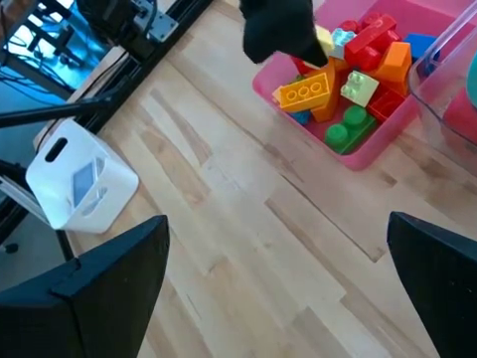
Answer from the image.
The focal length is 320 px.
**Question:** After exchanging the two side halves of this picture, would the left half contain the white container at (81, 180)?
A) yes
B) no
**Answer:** B) no

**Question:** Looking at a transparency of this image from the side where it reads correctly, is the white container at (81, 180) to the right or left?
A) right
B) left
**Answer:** B) left

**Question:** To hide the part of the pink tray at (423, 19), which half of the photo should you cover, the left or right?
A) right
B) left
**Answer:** A) right

